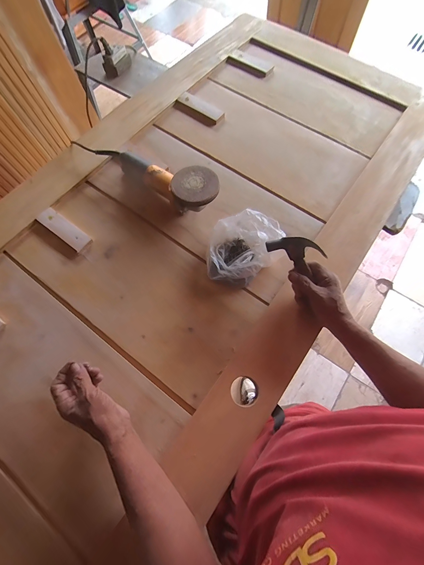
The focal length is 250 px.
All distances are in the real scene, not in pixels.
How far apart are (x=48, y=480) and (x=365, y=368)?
0.599m

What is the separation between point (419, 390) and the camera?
405 millimetres

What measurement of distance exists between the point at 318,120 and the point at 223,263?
57.6cm

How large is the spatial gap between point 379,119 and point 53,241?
0.935 m

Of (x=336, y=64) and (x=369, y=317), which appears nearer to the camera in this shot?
(x=336, y=64)

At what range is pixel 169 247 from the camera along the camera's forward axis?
1.994 feet

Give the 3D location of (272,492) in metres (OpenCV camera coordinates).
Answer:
(0.076, 0.262, 0.318)

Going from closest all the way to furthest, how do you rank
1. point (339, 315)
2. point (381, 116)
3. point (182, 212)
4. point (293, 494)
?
point (293, 494), point (339, 315), point (182, 212), point (381, 116)

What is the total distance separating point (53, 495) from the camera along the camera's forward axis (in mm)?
438

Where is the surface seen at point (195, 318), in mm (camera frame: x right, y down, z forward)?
(-35, 77, 547)

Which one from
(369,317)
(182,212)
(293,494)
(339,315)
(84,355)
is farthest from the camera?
(369,317)

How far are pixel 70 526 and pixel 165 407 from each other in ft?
0.758

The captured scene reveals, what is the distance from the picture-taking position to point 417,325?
1429mm

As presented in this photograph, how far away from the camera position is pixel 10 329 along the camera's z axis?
53.7cm

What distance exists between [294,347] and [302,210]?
13.70 inches

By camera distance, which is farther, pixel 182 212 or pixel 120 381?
pixel 182 212

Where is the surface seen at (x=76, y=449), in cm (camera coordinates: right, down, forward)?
(-24.8, 30.4, 46.4)

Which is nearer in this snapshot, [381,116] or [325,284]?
[325,284]

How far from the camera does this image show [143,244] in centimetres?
60.2

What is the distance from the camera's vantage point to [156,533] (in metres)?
0.334

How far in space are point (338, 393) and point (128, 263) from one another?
4.293ft

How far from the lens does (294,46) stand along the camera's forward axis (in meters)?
0.845

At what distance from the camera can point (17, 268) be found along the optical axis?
23.21 inches
